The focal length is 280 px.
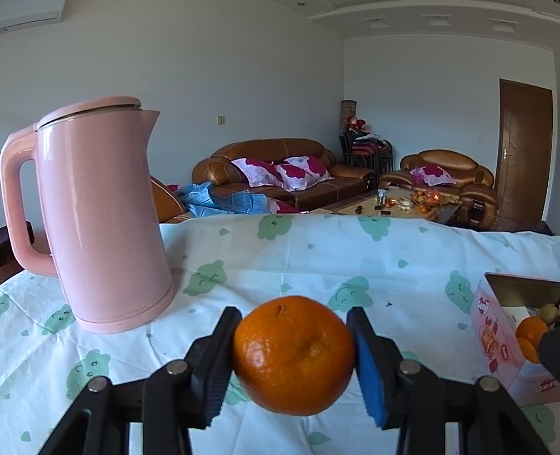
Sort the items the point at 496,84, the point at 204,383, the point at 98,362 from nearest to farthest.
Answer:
the point at 204,383
the point at 98,362
the point at 496,84

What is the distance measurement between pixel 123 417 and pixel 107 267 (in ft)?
0.684

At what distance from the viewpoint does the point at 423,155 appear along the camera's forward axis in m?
3.451

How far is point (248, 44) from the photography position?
2.750 meters

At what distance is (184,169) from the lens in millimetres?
2565

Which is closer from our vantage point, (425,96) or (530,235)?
(530,235)

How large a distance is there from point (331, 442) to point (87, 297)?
0.255 m

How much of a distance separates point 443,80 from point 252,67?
111.12 inches

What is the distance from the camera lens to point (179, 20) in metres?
2.057

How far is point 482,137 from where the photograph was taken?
3.119 m

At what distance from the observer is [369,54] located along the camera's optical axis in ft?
12.658

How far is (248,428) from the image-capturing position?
0.150 meters

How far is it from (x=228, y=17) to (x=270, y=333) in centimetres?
342.4

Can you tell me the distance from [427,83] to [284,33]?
88.66 inches

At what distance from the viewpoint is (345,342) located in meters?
0.089

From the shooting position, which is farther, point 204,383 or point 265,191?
point 265,191

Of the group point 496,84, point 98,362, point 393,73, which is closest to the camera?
point 98,362

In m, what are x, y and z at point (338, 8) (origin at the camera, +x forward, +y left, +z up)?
(2.994, -0.782, 3.141)

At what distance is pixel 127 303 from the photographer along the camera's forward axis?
0.244m

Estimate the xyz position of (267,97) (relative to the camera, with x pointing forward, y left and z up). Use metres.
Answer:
(3.147, 0.171, 1.594)

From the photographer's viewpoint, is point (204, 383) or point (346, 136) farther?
point (346, 136)

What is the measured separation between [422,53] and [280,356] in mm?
4799

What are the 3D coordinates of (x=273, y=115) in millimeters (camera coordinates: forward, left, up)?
(3287, 87, 1400)
